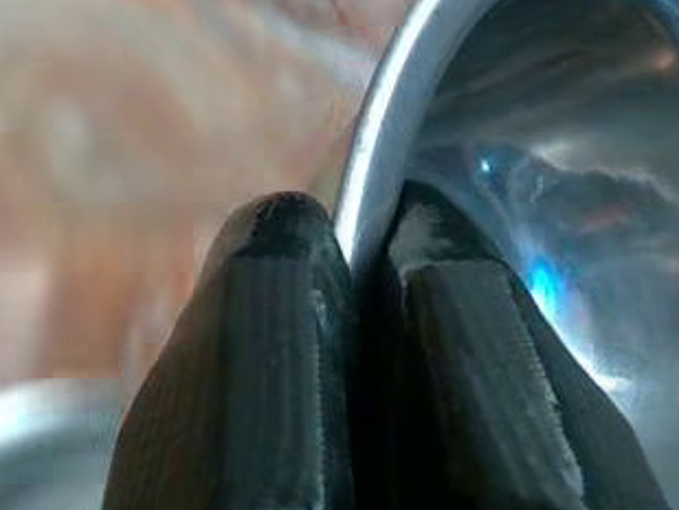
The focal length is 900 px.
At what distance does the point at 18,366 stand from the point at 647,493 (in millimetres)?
191

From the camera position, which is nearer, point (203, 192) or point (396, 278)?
point (396, 278)

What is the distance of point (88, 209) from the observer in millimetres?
278

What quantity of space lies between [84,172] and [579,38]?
0.187 m

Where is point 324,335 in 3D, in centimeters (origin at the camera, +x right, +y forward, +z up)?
(-0.1, 6.8, -0.6)

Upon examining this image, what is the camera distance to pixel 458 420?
0.064 meters

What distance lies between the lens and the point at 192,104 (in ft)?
1.171

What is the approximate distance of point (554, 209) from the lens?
17.5 cm

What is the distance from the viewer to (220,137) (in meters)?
0.356

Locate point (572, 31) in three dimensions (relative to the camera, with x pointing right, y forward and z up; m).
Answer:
(0.038, 0.146, 0.037)

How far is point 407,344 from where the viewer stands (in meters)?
0.073

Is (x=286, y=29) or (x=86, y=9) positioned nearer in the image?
(x=86, y=9)

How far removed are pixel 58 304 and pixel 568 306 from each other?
0.459 ft

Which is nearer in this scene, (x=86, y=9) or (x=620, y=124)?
(x=620, y=124)

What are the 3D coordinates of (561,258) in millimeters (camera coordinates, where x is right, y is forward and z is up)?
(43, 180, 0)

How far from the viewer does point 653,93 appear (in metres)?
0.164

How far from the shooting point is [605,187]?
0.573 ft

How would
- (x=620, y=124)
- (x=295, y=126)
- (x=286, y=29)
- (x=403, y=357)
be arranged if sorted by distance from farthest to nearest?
1. (x=286, y=29)
2. (x=295, y=126)
3. (x=620, y=124)
4. (x=403, y=357)

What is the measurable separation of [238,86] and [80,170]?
0.123 metres

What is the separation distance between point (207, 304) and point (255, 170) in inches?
11.45

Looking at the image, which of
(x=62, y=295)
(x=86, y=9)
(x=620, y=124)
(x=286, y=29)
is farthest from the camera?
(x=286, y=29)

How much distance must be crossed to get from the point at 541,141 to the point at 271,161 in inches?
8.53

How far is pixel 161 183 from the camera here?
311 millimetres
